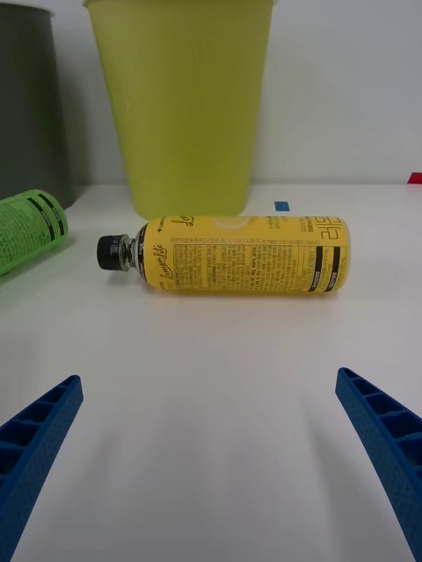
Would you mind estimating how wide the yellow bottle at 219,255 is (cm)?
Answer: 6.3 centimeters
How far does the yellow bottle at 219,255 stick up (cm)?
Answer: 6.4 centimeters
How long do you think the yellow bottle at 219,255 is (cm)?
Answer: 20.4 centimeters
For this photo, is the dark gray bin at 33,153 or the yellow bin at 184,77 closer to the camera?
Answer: The yellow bin
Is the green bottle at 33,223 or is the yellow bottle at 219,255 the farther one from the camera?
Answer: The green bottle
